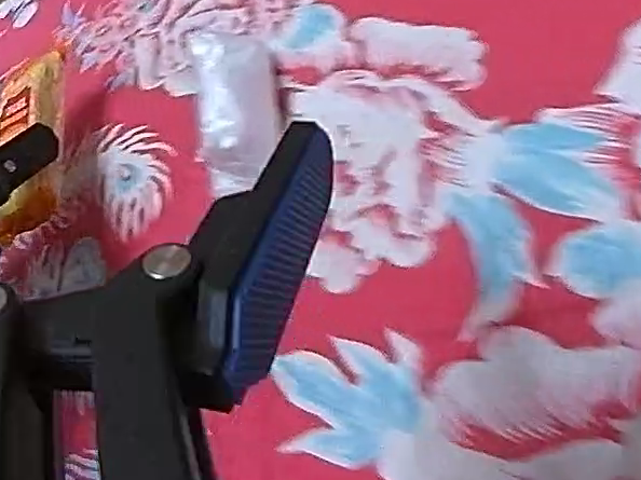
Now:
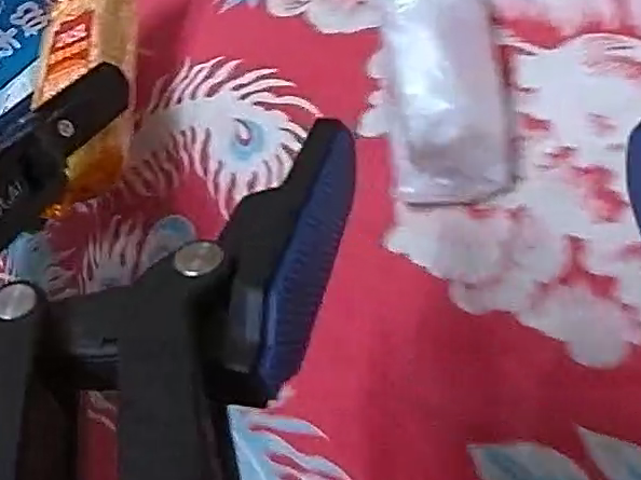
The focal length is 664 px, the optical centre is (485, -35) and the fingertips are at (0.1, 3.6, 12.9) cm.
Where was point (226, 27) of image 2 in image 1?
[113, 102]
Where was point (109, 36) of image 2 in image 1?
[43, 106]
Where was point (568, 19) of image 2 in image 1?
[326, 64]
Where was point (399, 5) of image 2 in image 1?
[205, 68]
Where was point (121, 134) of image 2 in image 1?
[52, 178]
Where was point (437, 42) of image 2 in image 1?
[225, 91]
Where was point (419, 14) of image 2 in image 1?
[215, 72]
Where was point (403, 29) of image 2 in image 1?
[205, 85]
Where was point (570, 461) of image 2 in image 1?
[329, 361]
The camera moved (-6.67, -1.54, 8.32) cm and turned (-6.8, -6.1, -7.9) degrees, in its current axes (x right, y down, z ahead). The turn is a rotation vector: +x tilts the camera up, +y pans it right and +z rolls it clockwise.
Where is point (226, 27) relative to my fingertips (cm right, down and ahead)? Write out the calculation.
In image 1: (113, 102)
Lens distortion: too large to triangulate
Depth ≈ 25.1 cm
Right of the camera ≈ -10.4 cm
Down from the camera ≈ 2.5 cm
Offset = (right, down, depth) − fingertips = (-10.4, 2.5, 25.1) − (0.1, 3.6, 12.9) = (-10.5, -1.1, 12.2) cm
Between the fingers? no
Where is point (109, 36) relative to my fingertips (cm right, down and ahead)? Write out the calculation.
In image 1: (43, 106)
Lens distortion: too large to triangulate
Depth ≈ 21.3 cm
Right of the camera ≈ -13.7 cm
Down from the camera ≈ 2.6 cm
Offset = (right, down, depth) − fingertips = (-13.7, 2.6, 21.3) − (0.1, 3.6, 12.9) = (-13.8, -1.0, 8.4) cm
Between the fingers? no
